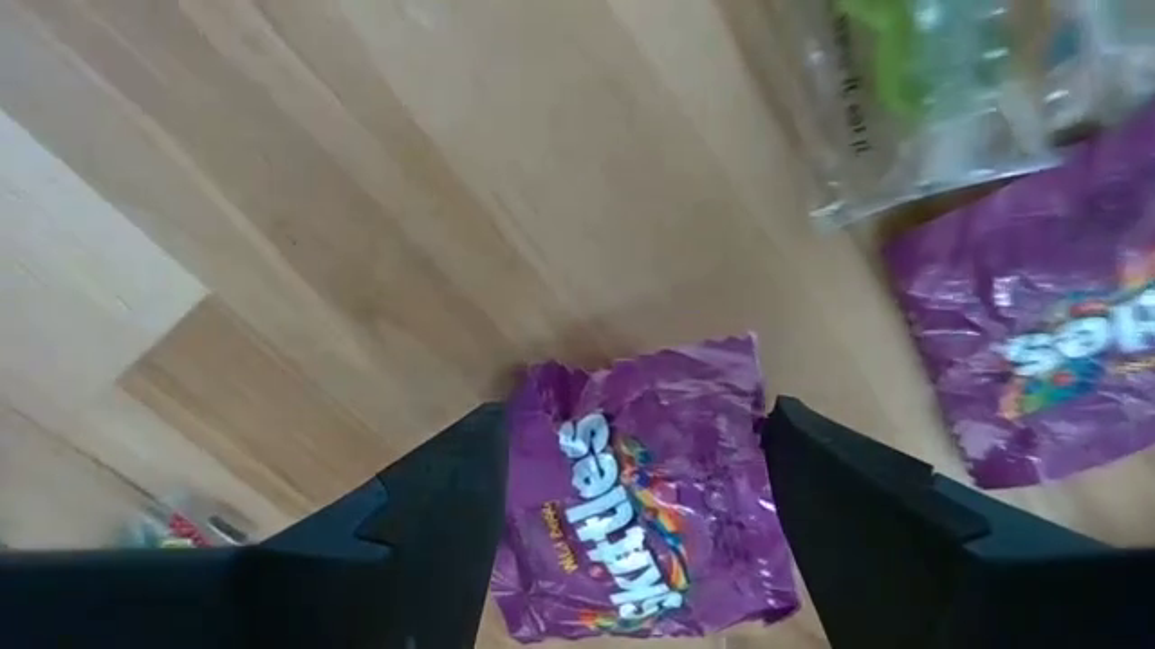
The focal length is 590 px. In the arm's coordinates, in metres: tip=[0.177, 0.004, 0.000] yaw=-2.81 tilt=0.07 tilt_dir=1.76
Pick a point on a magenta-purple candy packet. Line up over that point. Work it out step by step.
Magenta-purple candy packet: pixel (643, 552)
Going straight down, the gripper lands at: (639, 414)
Error right in the image ~ 0.002 m
Error up in the image ~ -0.031 m
Image right, in the arm's axes = (cos(yaw), sin(yaw)) = (cos(-2.81), sin(-2.81)) = (-0.946, -0.326)
Image up, in the arm's axes = (-sin(yaw), cos(yaw)) = (0.326, -0.946)
Move = error right * image right + error up * image up = 0.002 * (-0.946, -0.326) + (-0.031) * (0.326, -0.946) = (-0.012, 0.029) m
New position = tip + move = (0.177, 0.004) + (-0.012, 0.029) = (0.165, 0.033) m
Distance to move = sqrt((-0.012)**2 + 0.029**2) = 0.031 m
Already lined up (within 0.02 m)? 0.031 >= 0.02, so no
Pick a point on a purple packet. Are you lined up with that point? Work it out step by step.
Purple packet: pixel (1024, 273)
Going straight down, the gripper lands at: (639, 414)
Error right in the image ~ 0.070 m
Error up in the image ~ 0.027 m
Image right, in the arm's axes = (cos(yaw), sin(yaw)) = (cos(-2.81), sin(-2.81)) = (-0.946, -0.326)
Image up, in the arm's axes = (-sin(yaw), cos(yaw)) = (0.326, -0.946)
Move = error right * image right + error up * image up = 0.070 * (-0.946, -0.326) + 0.027 * (0.326, -0.946) = (-0.057, -0.048) m
New position = tip + move = (0.177, 0.004) + (-0.057, -0.048) = (0.120, -0.044) m
Distance to move = sqrt((-0.057)**2 + (-0.048)**2) = 0.075 m
Lined up (within 0.02 m)? 0.075 >= 0.02, so no
